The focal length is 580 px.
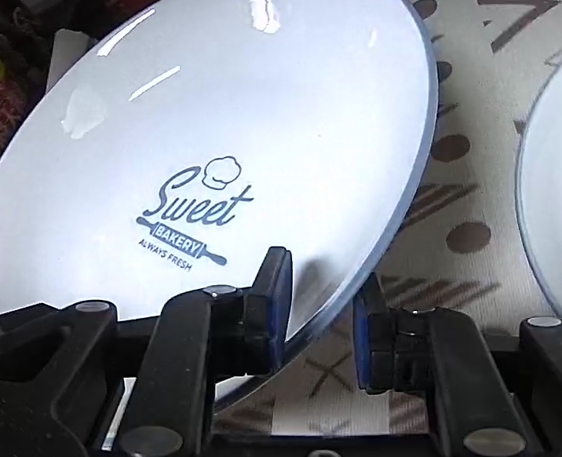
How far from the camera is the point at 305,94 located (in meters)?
0.20

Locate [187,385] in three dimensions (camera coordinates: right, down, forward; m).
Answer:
(-0.012, 0.020, 0.072)

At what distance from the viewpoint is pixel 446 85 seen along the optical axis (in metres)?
0.27

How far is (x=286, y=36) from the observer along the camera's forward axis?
207mm

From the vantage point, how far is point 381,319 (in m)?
0.10

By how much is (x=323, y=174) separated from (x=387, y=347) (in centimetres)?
9.3

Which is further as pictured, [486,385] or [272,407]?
[272,407]

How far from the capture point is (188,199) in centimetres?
21.1

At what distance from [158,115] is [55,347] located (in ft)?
0.51

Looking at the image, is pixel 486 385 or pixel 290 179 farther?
pixel 290 179

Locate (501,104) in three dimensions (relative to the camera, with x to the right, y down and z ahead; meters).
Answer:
(0.102, -0.055, 0.251)

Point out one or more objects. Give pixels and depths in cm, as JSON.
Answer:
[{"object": "plate", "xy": [220, 126], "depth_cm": 21.7}]

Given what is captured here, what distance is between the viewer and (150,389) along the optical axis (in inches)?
2.83

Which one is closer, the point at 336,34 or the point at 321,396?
the point at 336,34

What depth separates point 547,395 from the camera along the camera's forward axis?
0.241 feet

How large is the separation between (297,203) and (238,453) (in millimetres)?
129

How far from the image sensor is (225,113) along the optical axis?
21.7 cm

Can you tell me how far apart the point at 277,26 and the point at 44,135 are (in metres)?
0.11
